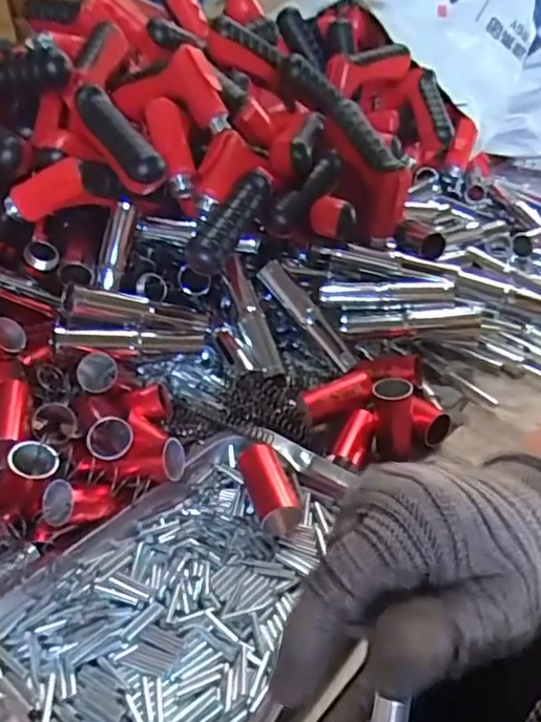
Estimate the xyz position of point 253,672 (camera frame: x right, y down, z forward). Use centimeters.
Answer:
(-1.0, 17.9, 34.6)

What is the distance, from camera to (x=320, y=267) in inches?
24.59

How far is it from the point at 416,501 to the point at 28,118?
55.1 centimetres

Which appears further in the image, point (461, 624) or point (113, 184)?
point (113, 184)

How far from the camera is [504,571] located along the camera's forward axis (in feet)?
0.645

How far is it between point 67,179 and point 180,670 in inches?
15.42

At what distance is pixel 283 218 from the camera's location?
581 millimetres

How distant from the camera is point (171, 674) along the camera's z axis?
34.0cm

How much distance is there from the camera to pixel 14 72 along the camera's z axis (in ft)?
1.850

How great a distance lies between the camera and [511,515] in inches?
8.06

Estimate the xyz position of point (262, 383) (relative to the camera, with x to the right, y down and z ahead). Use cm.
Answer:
(-0.7, 1.9, 51.9)

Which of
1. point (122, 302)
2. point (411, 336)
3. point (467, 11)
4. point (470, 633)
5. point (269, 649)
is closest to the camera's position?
point (470, 633)

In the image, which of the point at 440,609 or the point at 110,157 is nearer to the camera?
the point at 440,609

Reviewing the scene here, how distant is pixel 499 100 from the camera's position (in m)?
0.984

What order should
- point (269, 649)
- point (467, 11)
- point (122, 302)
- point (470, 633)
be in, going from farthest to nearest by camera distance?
1. point (467, 11)
2. point (122, 302)
3. point (269, 649)
4. point (470, 633)

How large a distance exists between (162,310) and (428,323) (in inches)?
9.43

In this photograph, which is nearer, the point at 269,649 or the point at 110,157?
the point at 269,649

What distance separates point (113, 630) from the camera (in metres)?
0.362

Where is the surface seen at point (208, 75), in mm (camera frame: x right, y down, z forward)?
(-57, -263, 582)

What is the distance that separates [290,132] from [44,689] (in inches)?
21.99

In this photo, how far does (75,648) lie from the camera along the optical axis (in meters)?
0.351

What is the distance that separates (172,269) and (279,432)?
9.76 inches

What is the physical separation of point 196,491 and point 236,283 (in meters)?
0.213
